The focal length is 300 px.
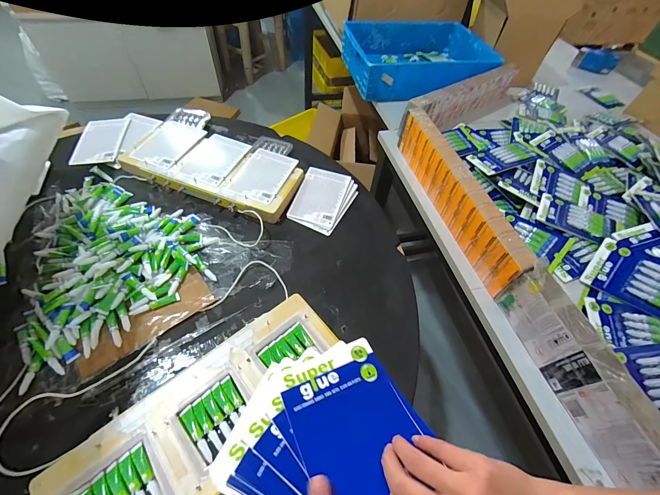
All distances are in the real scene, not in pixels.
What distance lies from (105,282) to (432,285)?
1336 mm

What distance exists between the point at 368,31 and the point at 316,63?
4.511ft

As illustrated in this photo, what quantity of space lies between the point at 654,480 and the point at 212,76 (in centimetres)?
267.3

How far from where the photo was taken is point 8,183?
485mm

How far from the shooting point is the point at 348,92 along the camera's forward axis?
1615 mm

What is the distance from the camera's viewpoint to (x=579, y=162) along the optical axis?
822mm

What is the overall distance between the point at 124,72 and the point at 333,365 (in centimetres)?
265.0

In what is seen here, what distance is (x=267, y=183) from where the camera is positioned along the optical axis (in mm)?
714

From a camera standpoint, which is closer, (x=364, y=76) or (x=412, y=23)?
(x=364, y=76)

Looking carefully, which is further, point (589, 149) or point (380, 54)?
point (380, 54)

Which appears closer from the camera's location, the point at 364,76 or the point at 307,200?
the point at 307,200

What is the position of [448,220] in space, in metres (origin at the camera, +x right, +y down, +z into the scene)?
(0.288, -0.064, 0.726)

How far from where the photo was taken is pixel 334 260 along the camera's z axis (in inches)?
25.83

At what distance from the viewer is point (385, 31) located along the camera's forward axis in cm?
118.1

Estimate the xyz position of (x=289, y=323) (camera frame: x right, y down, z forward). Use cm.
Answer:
(-7.2, 13.4, 52.9)

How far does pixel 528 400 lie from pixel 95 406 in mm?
709

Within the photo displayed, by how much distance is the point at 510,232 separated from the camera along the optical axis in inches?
22.40

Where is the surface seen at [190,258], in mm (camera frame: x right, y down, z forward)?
(-280, 23, 604)

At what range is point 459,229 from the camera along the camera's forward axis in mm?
690

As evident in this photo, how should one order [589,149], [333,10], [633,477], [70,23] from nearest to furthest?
[633,477] → [589,149] → [333,10] → [70,23]

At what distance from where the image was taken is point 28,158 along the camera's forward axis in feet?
1.783

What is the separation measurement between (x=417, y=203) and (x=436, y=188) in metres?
0.060

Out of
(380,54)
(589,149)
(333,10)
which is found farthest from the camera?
(333,10)
